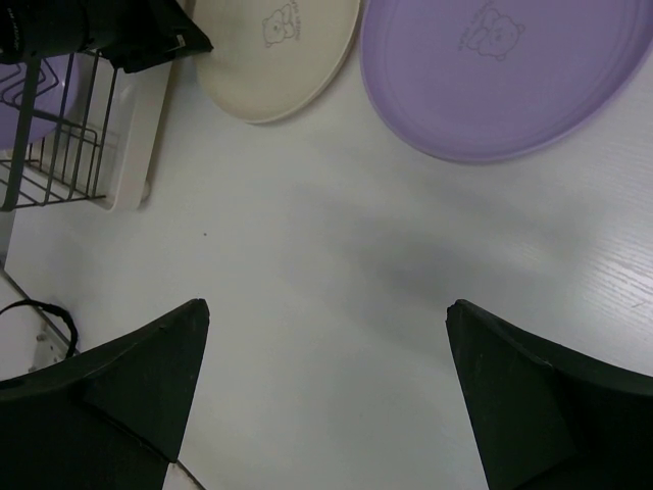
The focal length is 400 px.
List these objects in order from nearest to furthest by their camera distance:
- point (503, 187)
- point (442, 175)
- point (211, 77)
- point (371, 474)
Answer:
point (503, 187)
point (442, 175)
point (371, 474)
point (211, 77)

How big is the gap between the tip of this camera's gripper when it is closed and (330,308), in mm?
220

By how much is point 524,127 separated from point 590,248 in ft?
0.310

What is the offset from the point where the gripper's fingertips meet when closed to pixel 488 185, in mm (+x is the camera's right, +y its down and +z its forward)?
(118, -70, 150)

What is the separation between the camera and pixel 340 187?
1.181 ft

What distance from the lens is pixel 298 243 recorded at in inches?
15.08

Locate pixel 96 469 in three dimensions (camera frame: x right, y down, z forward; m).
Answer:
(-0.047, 0.043, 0.078)

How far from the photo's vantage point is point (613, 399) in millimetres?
62

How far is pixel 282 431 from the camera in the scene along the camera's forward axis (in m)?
0.396

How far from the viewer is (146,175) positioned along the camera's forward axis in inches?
19.39

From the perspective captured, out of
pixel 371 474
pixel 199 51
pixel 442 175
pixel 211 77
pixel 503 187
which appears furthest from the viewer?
pixel 211 77

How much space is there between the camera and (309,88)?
1.227 ft

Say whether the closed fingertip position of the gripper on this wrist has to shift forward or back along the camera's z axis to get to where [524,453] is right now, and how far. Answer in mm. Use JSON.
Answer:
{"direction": "back", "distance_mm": 58}

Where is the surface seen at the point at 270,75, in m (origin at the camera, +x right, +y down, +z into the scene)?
(-0.062, -0.172, 0.394)

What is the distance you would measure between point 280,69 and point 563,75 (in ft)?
0.807

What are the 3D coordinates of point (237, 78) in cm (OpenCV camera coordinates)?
(-10.0, -17.9, 41.5)

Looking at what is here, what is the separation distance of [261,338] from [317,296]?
0.081m

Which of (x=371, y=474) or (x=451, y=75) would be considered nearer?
(x=451, y=75)

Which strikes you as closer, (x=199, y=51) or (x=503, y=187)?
(x=503, y=187)

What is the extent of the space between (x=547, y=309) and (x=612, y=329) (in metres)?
0.040

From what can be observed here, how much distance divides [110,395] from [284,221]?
1.030ft

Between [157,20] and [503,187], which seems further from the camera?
[157,20]

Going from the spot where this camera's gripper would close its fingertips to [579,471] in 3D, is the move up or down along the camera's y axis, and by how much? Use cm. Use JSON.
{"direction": "down", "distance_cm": 1.8}

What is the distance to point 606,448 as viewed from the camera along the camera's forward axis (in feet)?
0.211

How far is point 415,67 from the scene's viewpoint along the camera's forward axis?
320mm

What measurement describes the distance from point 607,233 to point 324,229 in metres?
0.217

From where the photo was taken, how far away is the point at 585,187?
0.268 metres
